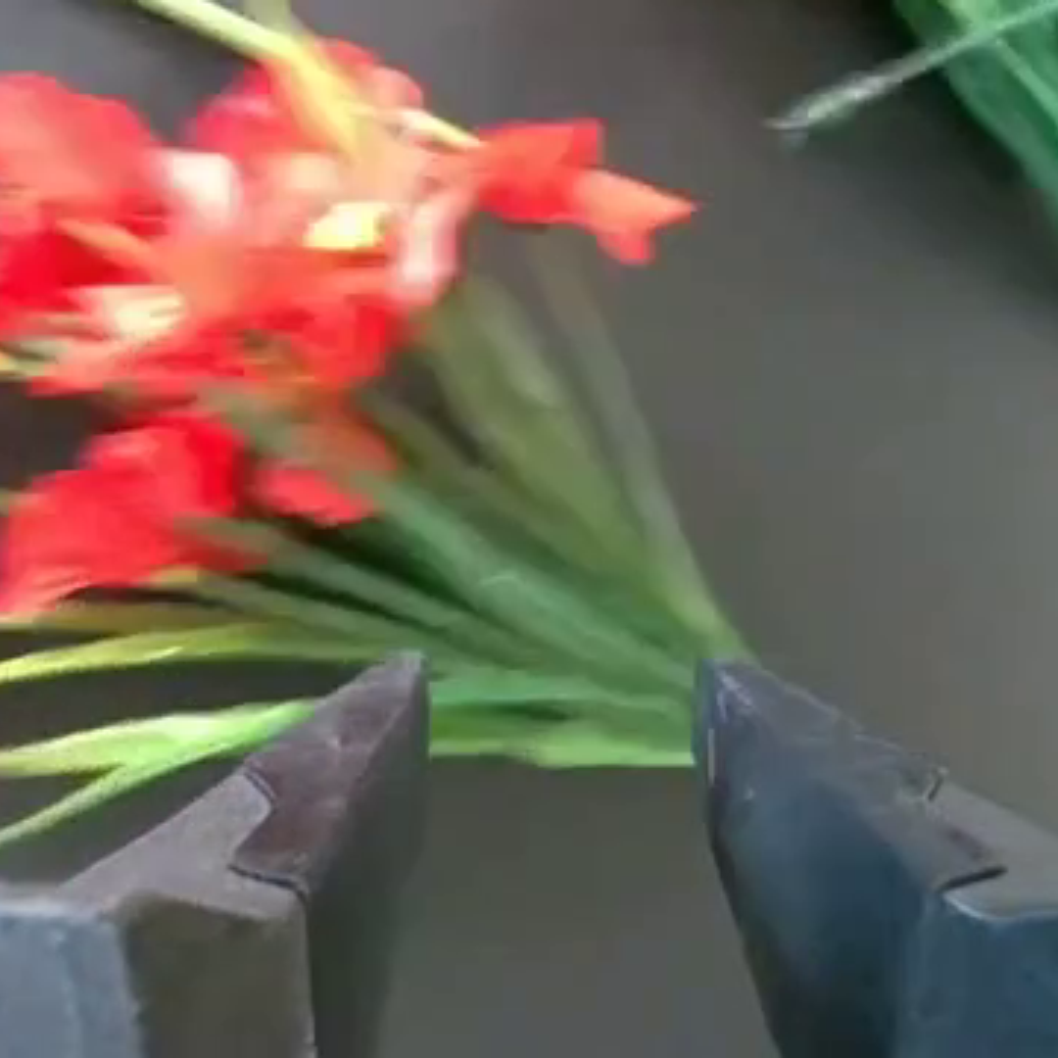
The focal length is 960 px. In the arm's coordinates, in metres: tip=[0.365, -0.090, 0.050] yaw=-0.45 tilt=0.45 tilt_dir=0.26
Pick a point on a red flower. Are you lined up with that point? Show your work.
Red flower: pixel (98, 533)
Spot straight below the gripper: (456, 644)
Error right in the image ~ -0.051 m
Error up in the image ~ 0.019 m
Image right, in the arm's axes = (cos(yaw), sin(yaw)) = (cos(-0.45), sin(-0.45)) = (0.900, -0.435)
Image up, in the arm's axes = (-sin(yaw), cos(yaw)) = (0.435, 0.900)
Move = error right * image right + error up * image up = -0.051 * (0.900, -0.435) + 0.019 * (0.435, 0.900) = (-0.038, 0.039) m
New position = tip + move = (0.365, -0.090) + (-0.038, 0.039) = (0.327, -0.051) m
Distance to move = sqrt((-0.038)**2 + 0.039**2) = 0.054 m
Lined up (within 0.02 m)? 0.054 >= 0.02, so no
